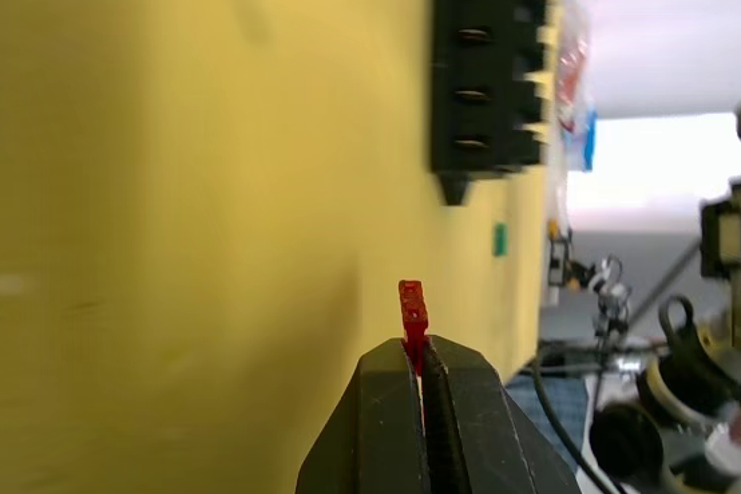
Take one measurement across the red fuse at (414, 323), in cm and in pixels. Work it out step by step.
Real size ≈ 1.7 cm
Edge pixels: (411, 282), (419, 371)
Size in pixels = √((419 − 411)² + (371 − 282)²) = 89 px
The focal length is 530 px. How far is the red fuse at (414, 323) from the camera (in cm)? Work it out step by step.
Depth = focal length × real size ÷ size in pixels = 530 × 1.7 ÷ 89 = 10.1 cm
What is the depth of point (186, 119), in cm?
7.5
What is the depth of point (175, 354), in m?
0.076
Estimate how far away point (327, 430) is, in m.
0.072
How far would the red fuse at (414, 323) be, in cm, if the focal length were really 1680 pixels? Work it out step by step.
Depth = focal length × real size ÷ size in pixels = 1680 × 1.7 ÷ 89 = 32.1 cm
